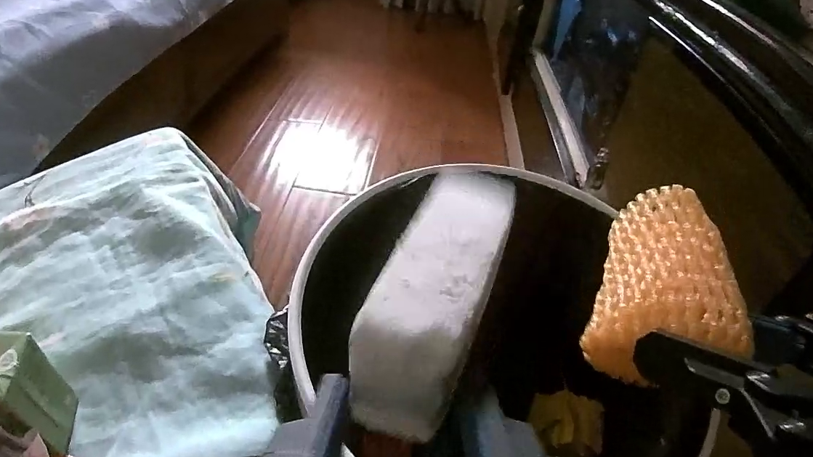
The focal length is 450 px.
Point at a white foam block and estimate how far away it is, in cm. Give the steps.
Pixel: (415, 328)
Edges: (375, 282), (479, 320)
Span in the image = sqrt((479 - 375)**2 + (320 - 282)**2) = 111 px
True span ~ 3.0 cm
Depth = focal length * true span / span in the image = 450 * 3.0 / 111 = 12.2 cm
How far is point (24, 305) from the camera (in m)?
0.19
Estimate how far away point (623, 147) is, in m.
0.46
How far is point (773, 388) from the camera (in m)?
0.10
